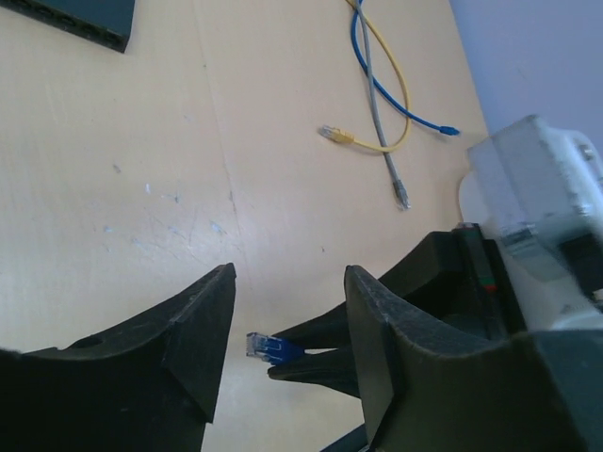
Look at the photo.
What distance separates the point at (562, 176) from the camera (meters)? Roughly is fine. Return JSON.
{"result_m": 0.10}
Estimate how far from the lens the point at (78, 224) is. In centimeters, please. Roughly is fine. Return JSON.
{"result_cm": 27}
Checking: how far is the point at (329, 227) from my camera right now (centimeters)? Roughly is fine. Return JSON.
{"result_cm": 42}
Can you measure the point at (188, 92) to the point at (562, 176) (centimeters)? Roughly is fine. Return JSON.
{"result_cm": 33}
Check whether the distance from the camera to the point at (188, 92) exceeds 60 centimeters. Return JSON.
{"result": false}
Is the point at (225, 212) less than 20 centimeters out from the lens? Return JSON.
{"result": false}
